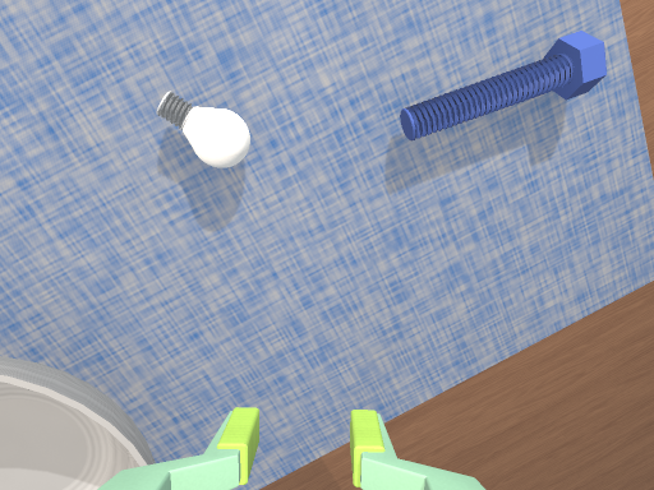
<question>the surface at (321, 371) further from lens than the bulb at pixel (208, 130)</question>
<answer>Yes.</answer>
<question>How far away from the viewer does the bolt at pixel (558, 72) sit? Give it in inches. Roughly is fine.</question>
<answer>~8 in.</answer>
<question>How far does the bulb at pixel (208, 130) sit from the surface at (463, 457)? Give it in inches. Roughly is fine.</question>
<answer>~48 in.</answer>
<question>Which has more distance from the camera: the surface at (514, 290) or the surface at (113, 157)?</question>
<answer>The surface at (514, 290).</answer>
